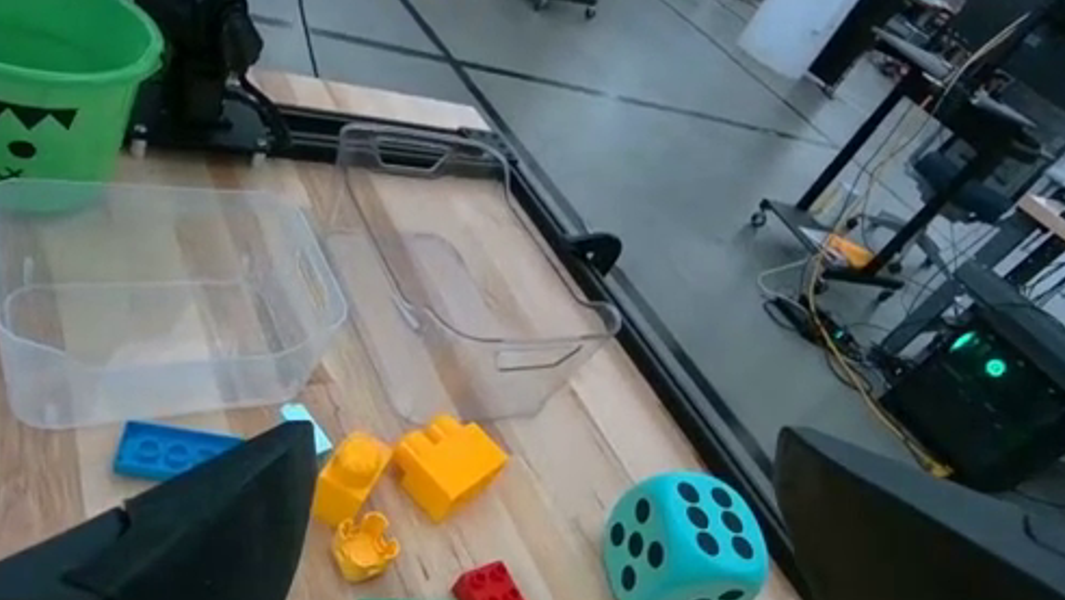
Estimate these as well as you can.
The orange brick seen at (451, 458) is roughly 0.068 metres across.
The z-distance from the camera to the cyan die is 0.453 metres.
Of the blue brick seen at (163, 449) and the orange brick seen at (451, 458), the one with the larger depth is the orange brick.
